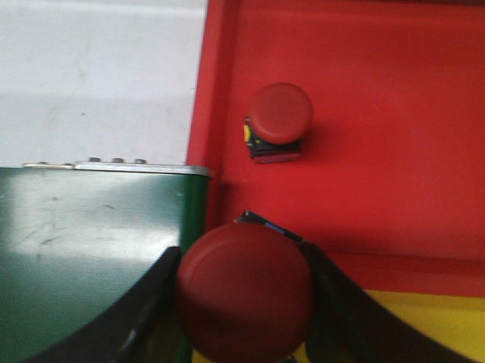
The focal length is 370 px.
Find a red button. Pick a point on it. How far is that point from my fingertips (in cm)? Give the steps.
Where the fingertips would meet: at (249, 274), depth ~ 11.7 cm
Red button: at (280, 109), depth ~ 22.2 cm
Forward = object depth - fingertip depth = 22.2 - 11.7 = 10.5 cm
Right of the fingertips ~ 2.1 cm
Down from the fingertips ~ -7.0 cm
Total distance = sqrt(forward**2 + right**2 + down**2) = sqrt(10.5**2 + 2.1**2 + (-7.0)**2) = 12.8 cm
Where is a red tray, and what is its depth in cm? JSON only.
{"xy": [384, 188], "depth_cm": 28.6}
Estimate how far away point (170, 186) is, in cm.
22.0
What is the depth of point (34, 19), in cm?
32.8
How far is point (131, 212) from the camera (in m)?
0.217
